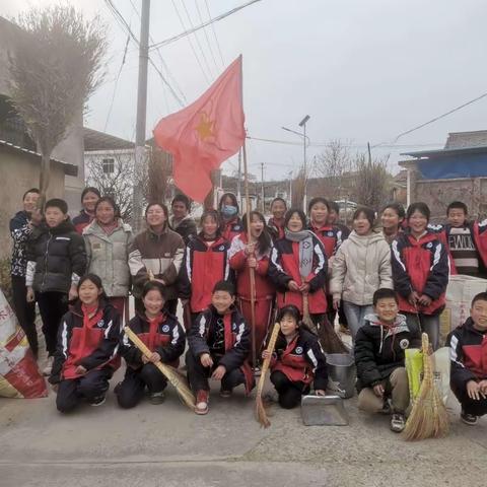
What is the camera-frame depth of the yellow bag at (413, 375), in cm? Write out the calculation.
Opposite edges: (412, 348), (412, 402)
True span across the view: about 38.0 cm
Apparent span = 402 - 348 = 54 px
Focal length: about 470 px
Distance from the camera = focal length * true span / apparent span = 470 * 38.0 / 54 = 330.7 cm
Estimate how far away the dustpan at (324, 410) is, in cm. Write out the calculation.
Opposite edges: (300, 410), (345, 410)
True span across the view: about 33.9 cm
Apparent span = 345 - 300 = 45 px
Distance from the camera = focal length * true span / apparent span = 470 * 33.9 / 45 = 354.1 cm
